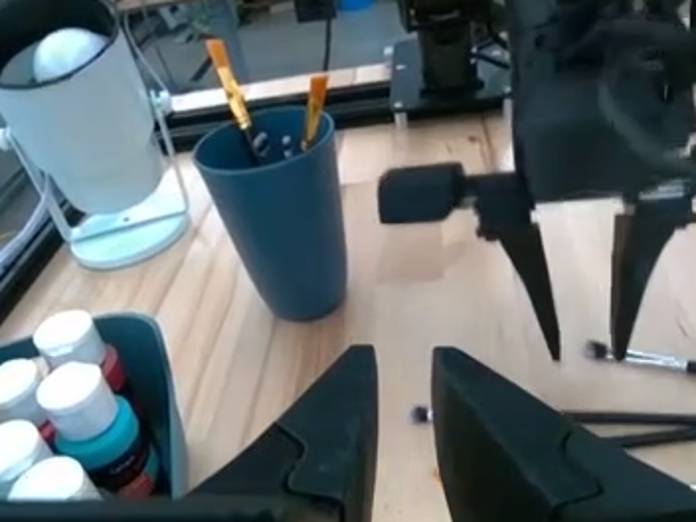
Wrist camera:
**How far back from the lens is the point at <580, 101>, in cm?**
~24.0cm.

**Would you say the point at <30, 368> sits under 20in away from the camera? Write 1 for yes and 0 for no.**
1

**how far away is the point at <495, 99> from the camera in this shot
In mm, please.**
~627mm.

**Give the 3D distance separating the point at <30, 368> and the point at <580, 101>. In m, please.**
~0.253m.

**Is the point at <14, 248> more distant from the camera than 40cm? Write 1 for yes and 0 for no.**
1

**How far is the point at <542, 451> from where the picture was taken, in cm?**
~6.7cm.

